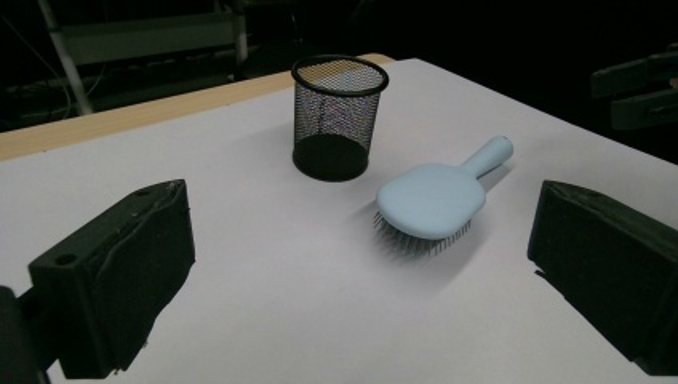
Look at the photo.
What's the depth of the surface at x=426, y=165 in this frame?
It's roughly 32.8 centimetres from the lens.
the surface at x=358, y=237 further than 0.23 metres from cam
Yes
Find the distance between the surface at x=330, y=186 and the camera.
34.9 centimetres from the camera.
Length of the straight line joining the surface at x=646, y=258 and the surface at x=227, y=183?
I get 32.0 centimetres.
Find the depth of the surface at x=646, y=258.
It's about 6.4 centimetres away.
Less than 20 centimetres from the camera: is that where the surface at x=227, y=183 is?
No
